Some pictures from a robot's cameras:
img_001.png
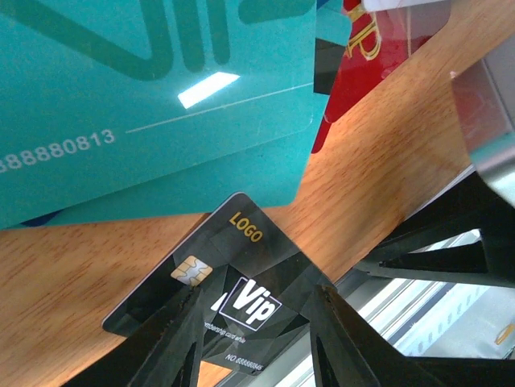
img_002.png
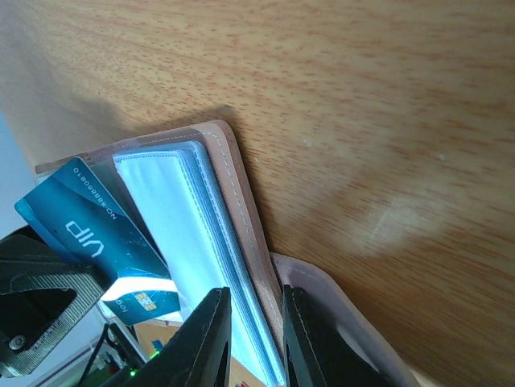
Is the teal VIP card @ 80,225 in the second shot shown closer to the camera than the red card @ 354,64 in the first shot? No
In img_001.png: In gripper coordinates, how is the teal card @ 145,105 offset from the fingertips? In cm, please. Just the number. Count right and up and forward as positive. [-2.2, +6.1, -1.0]
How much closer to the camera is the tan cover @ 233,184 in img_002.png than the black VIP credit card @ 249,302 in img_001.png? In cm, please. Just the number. 2.6
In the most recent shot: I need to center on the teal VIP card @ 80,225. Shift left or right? left
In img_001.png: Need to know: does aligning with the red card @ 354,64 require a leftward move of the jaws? No
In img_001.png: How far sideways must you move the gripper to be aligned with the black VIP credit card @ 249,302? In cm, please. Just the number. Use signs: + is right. -0.3
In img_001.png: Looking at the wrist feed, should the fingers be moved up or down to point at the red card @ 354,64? up
